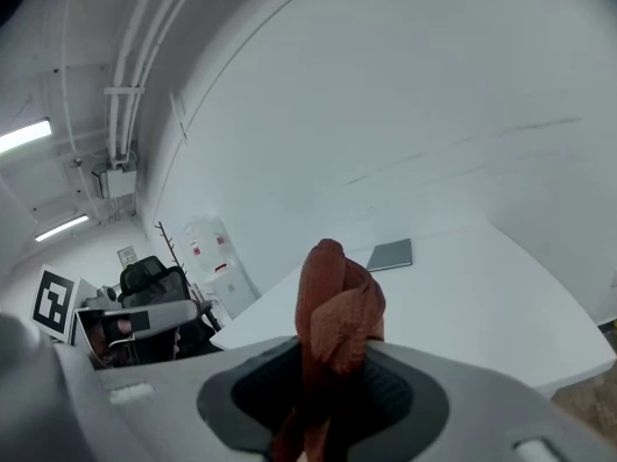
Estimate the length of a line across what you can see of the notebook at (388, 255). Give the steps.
True size ≈ 16.8 cm
Endpoints: (368, 260), (412, 251)
Size in pixels = √((412 - 368)² + (260 - 251)²) = 45 px
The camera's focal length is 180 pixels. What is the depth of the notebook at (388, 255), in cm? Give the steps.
Distance from the camera = focal length × true size / size in pixels = 180 × 16.8 / 45 = 67.2 cm
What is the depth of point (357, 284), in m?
0.11
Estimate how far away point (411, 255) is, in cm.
55.8
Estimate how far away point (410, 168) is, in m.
0.60
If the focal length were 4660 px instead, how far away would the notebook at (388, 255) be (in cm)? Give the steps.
Distance from the camera = focal length × true size / size in pixels = 4660 × 16.8 / 45 = 1739.7 cm
